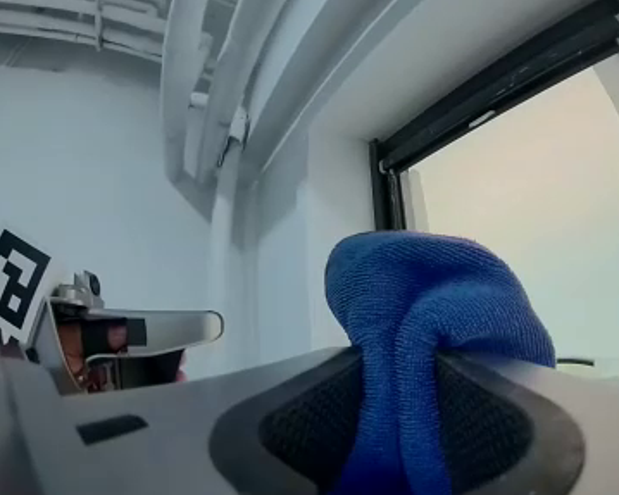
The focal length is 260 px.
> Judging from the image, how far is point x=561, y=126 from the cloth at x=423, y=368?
70.5 cm
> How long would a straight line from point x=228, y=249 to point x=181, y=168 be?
67.6 cm
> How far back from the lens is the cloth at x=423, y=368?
9.3 cm
